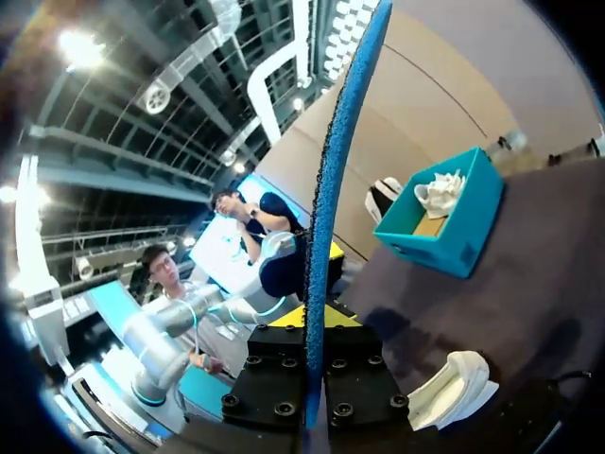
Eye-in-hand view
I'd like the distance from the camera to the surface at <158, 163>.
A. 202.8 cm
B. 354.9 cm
B.
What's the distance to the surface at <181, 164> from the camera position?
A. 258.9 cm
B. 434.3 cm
B.
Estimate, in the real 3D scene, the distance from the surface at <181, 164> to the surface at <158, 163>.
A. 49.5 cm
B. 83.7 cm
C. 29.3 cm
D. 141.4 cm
B.
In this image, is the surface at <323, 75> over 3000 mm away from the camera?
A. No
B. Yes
B.
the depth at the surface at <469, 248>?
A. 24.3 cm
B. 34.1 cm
B.
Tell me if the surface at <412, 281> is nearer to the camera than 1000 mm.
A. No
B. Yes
B.
